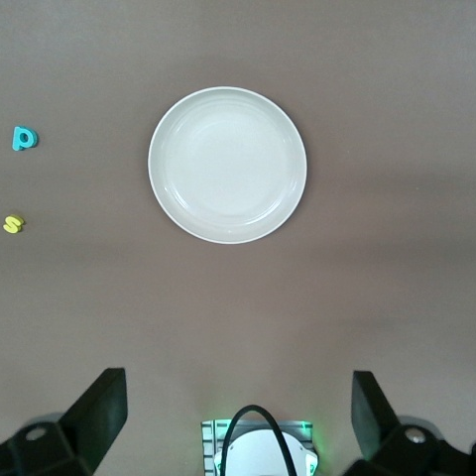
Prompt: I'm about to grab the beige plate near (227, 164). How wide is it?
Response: 7.9 in

